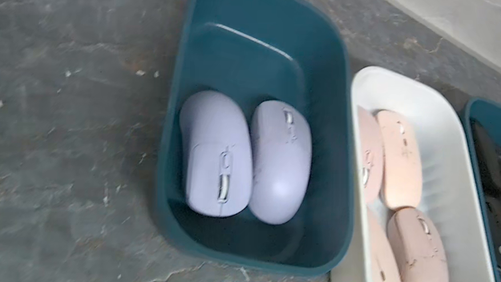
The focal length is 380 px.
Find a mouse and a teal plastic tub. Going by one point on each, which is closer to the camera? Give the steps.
Mouse: pixel (218, 164), depth ≈ 31.0 cm
Teal plastic tub: pixel (259, 47), depth ≈ 41.4 cm
Comparison: 31.0 < 41.4
Answer: mouse
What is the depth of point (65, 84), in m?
0.312
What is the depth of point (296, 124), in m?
0.366
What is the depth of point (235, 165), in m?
0.318
